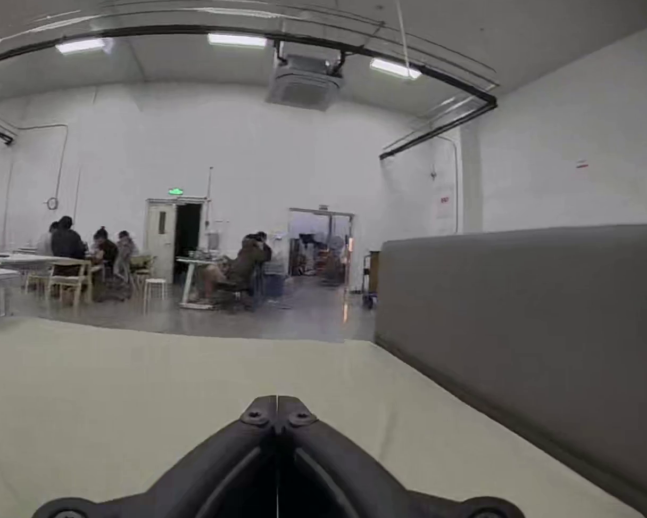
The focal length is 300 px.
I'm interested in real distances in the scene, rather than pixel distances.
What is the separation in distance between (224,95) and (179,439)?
8077 millimetres

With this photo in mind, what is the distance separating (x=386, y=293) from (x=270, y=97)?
12.874 ft

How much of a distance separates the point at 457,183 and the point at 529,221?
216.6 cm

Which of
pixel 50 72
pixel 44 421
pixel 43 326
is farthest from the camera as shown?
pixel 50 72

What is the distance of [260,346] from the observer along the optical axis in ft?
4.121

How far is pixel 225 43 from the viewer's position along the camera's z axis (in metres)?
5.157

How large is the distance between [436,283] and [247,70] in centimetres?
732.5

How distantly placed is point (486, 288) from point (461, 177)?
7637 millimetres

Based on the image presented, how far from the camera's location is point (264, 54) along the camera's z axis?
222.90 inches

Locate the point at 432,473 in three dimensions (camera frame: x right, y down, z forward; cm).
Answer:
(23.1, 41.4, 47.8)

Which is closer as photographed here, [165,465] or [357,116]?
[165,465]

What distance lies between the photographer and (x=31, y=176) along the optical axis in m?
5.140

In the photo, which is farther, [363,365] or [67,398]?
[363,365]

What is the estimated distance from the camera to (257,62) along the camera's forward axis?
5.952m

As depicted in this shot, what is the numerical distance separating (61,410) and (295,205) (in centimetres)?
711.2

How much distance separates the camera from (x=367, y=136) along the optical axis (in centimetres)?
791.1

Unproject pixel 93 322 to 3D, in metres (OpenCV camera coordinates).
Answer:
(-2.599, 0.727, 2.711)

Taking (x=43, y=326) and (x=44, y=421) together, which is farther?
(x=43, y=326)

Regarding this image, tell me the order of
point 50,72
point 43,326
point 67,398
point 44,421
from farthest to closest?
point 50,72 > point 43,326 > point 67,398 > point 44,421

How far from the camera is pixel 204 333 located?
308.2 centimetres

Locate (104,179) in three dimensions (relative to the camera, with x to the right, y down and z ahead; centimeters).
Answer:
(-526.6, -202.7, 589.2)

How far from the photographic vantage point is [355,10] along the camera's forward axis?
4.218 meters

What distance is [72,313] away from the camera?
2842mm
